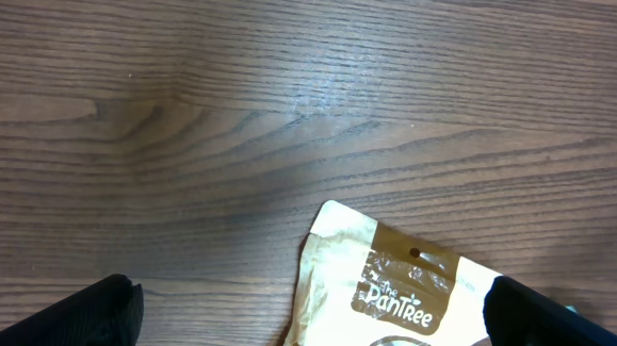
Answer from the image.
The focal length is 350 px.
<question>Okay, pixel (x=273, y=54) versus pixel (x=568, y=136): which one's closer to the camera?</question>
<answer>pixel (x=273, y=54)</answer>
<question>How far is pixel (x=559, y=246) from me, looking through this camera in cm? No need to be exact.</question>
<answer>approx. 29 centimetres</answer>
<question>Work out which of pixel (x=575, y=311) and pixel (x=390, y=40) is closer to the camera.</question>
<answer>pixel (x=390, y=40)</answer>
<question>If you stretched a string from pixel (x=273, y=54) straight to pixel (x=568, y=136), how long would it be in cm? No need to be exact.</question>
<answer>approx. 23 centimetres</answer>
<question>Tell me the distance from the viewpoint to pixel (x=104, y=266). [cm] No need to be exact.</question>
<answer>approx. 24 centimetres</answer>
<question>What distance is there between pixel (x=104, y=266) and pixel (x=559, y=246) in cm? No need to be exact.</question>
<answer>approx. 35 centimetres</answer>
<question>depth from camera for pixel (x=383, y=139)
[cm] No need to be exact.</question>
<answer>approx. 25 centimetres</answer>
